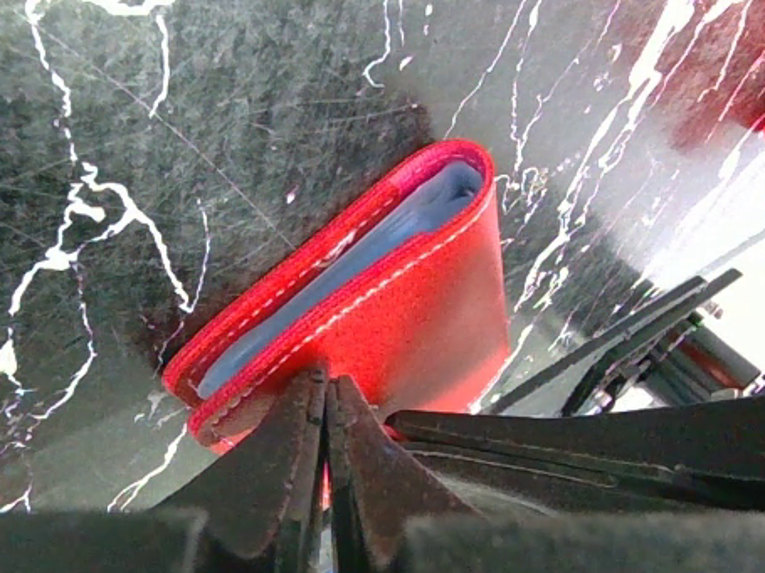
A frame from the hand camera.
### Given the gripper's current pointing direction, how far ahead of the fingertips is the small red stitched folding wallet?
approx. 6 millimetres

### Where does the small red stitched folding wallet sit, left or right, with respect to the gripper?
right

